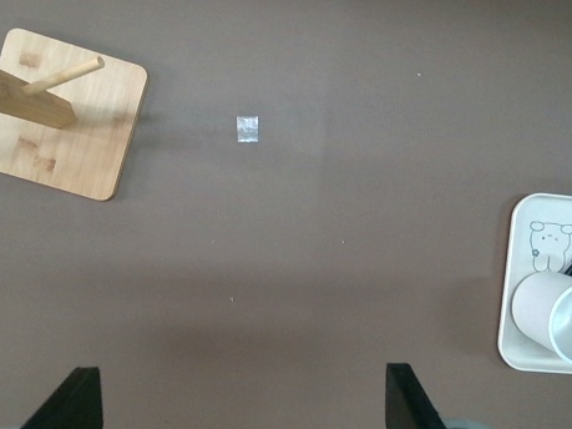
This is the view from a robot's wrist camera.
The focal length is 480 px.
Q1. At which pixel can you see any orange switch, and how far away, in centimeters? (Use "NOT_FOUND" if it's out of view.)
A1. NOT_FOUND

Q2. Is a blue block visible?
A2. No.

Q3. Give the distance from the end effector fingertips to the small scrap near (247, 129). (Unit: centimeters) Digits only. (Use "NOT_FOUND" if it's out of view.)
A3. 42.4

